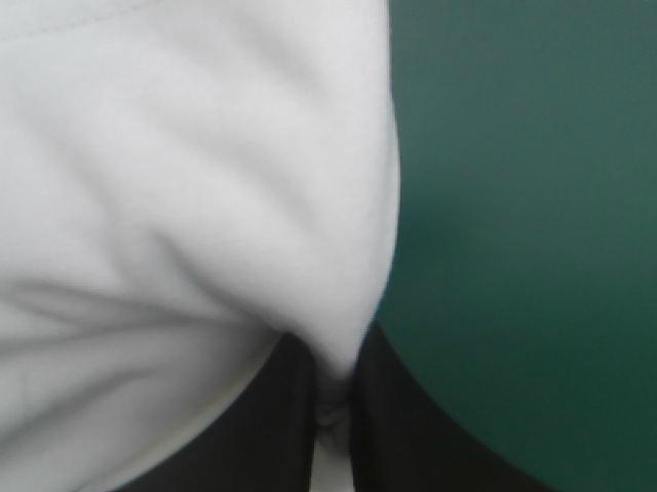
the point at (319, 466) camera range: 11.6 centimeters
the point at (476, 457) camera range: 6.7 centimeters
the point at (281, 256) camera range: 10.9 centimeters
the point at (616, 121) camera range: 14.5 centimeters
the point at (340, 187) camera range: 10.9 centimeters
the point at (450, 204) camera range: 14.9 centimeters
